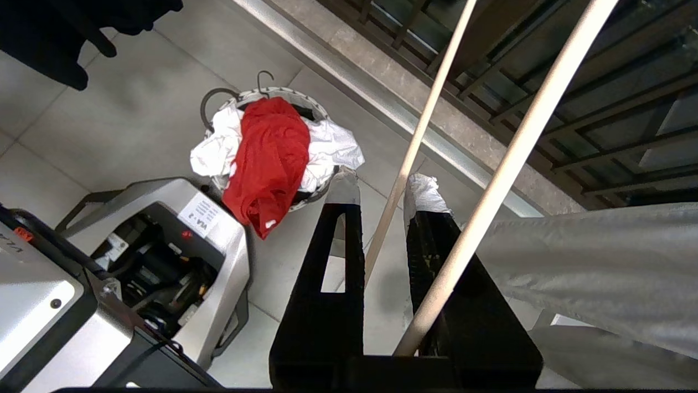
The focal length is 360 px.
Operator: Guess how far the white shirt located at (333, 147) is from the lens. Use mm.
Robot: It's roughly 1068mm from the lens.
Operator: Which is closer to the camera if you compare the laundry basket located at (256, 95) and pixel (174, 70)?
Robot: The laundry basket located at (256, 95), by the look of it.
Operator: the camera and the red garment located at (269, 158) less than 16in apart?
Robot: nope
